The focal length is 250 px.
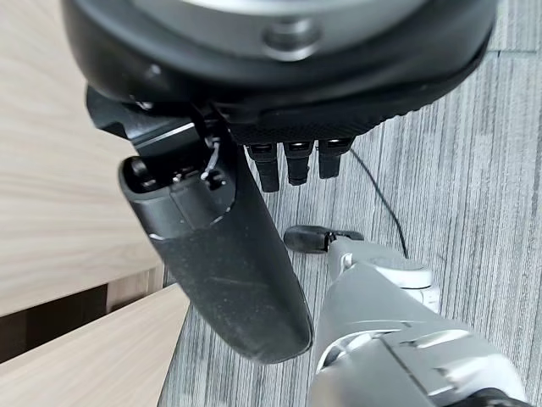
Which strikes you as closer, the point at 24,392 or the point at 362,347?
the point at 362,347

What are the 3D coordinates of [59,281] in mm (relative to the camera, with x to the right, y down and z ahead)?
(-293, 96, 357)

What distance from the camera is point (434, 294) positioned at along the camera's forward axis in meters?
0.31

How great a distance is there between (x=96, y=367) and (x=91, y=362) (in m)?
0.02

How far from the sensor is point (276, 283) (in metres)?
0.09

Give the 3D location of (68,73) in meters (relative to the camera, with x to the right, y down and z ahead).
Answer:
(-0.272, -0.187, 0.344)

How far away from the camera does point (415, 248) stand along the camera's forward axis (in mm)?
585

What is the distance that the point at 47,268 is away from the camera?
338 millimetres

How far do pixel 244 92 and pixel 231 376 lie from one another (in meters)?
0.76

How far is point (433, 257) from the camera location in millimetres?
580

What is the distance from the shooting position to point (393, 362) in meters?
0.13

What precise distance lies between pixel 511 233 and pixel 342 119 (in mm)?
710

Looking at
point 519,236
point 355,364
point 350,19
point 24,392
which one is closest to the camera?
point 350,19

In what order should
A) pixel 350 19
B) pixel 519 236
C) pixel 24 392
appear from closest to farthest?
pixel 350 19
pixel 24 392
pixel 519 236

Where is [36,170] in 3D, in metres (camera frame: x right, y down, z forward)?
(-0.289, -0.053, 0.316)

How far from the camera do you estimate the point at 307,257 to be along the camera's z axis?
62.3cm

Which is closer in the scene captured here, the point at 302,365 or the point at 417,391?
the point at 417,391

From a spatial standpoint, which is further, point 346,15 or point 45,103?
point 45,103

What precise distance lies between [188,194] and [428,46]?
5.6 centimetres

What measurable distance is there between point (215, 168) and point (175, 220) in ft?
0.05

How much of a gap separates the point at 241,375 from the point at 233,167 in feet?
2.38

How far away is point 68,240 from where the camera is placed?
366 millimetres

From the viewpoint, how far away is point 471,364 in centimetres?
12.2
